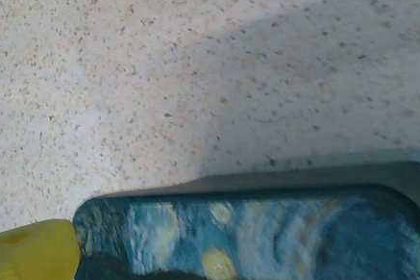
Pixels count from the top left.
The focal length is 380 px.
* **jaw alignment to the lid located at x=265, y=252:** right 0.1 centimeters and down 1.2 centimeters
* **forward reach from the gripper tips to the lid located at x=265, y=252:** 0.6 centimeters
